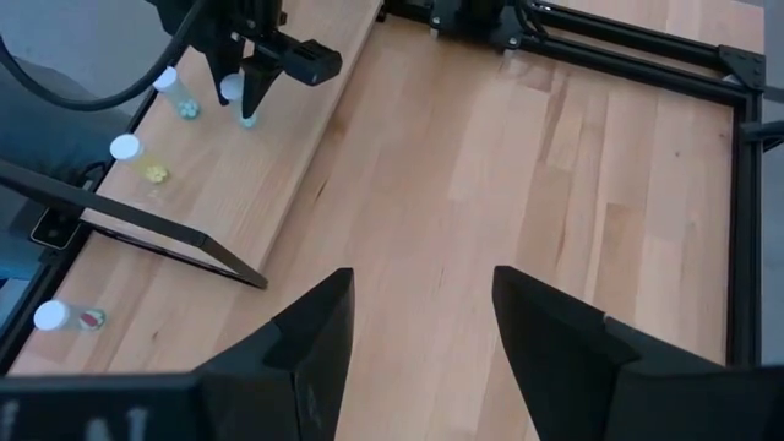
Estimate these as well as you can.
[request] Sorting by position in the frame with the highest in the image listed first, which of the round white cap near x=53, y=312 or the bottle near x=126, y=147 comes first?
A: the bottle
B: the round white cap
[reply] A
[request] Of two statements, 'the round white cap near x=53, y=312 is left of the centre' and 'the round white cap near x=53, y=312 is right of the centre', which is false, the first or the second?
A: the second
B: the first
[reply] A
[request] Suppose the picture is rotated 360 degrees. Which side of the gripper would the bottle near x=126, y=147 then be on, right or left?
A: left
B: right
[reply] A
